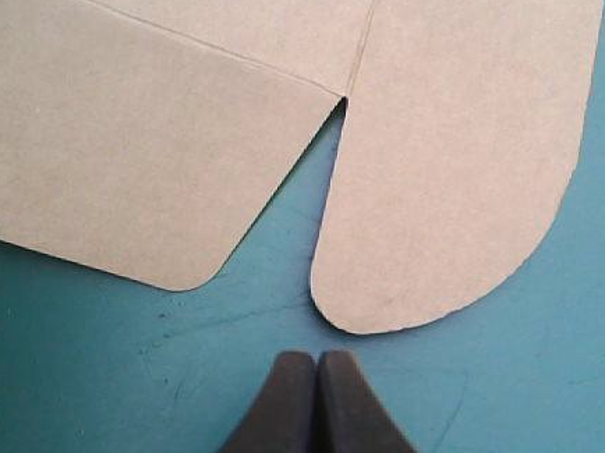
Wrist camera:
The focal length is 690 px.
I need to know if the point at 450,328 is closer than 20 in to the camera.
Yep
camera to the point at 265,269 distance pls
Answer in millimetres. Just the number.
271
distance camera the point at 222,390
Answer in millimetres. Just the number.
264
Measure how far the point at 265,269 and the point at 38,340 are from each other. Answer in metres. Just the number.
0.089
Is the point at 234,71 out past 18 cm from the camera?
Yep
